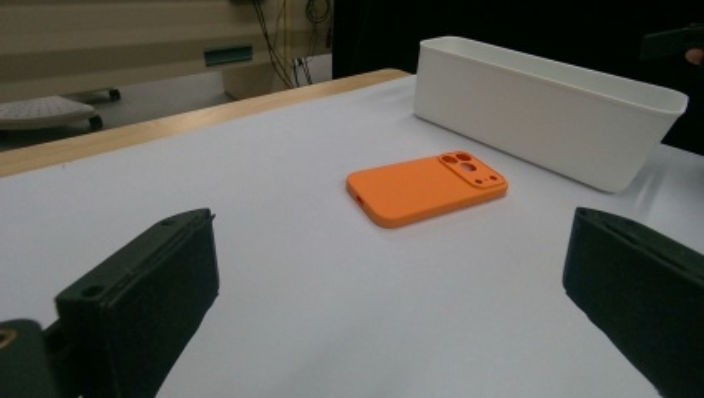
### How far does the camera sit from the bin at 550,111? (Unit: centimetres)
37.2 cm.

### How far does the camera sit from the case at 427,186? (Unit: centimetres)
33.4 cm.

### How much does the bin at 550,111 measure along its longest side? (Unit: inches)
10.2 in.

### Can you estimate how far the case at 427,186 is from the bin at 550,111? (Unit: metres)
0.162 m.

